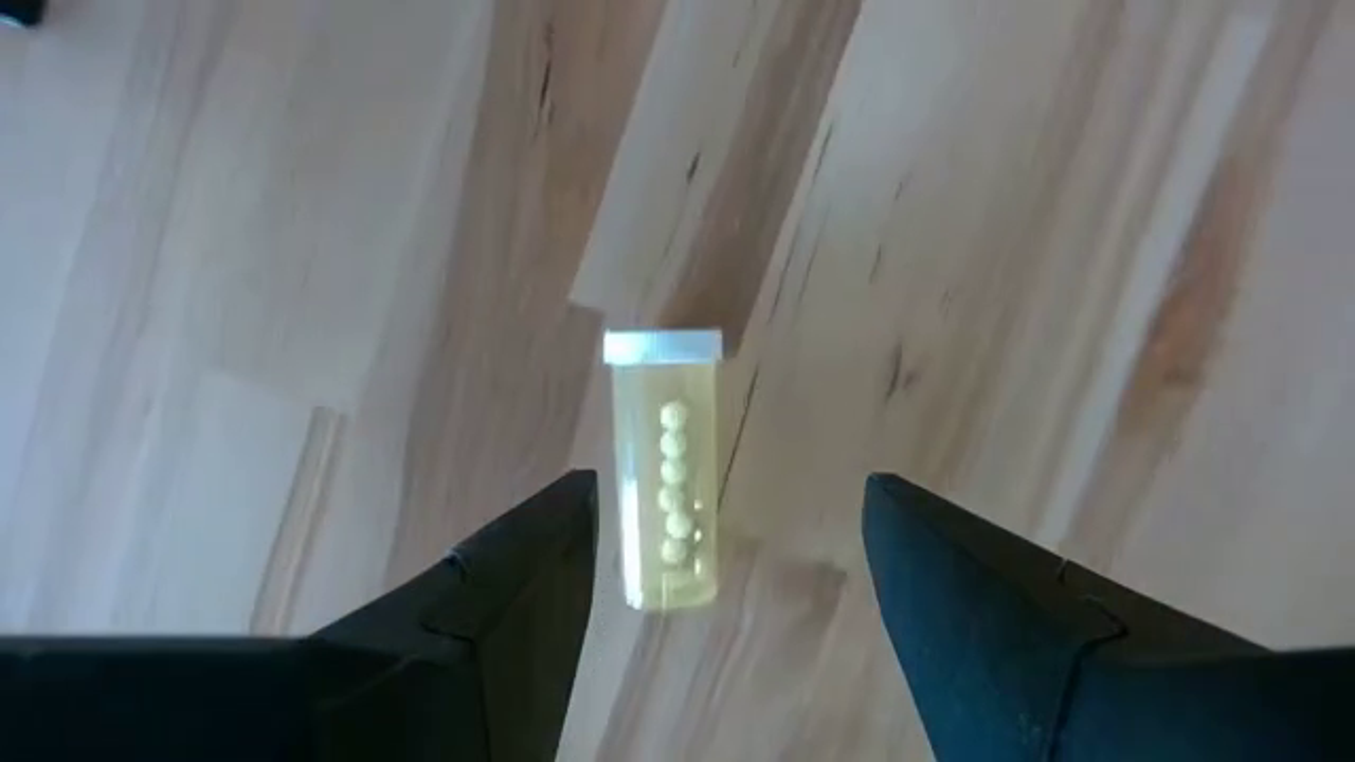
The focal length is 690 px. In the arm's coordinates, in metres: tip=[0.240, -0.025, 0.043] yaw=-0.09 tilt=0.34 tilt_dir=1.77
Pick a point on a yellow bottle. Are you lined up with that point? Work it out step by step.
Yellow bottle: pixel (667, 475)
Spot straight below the gripper: (748, 461)
Error right in the image ≈ -0.019 m
Error up in the image ≈ -0.003 m
Image right, in the arm's axes = (cos(yaw), sin(yaw)) = (cos(-0.09), sin(-0.09)) = (0.996, -0.090)
Image up, in the arm's axes = (-sin(yaw), cos(yaw)) = (0.090, 0.996)
Move = error right × image right + error up × image up = -0.019 × (0.996, -0.090) + (-0.003) × (0.090, 0.996) = (-0.019, -0.001) m
Target = tip + move = (0.240, -0.025) + (-0.019, -0.001) = (0.221, -0.026) m
Distance to move = √((-0.019)² + (-0.001)²) = 0.019 m
Lined up (within 0.02 m)? 0.019 < 0.02, so yes
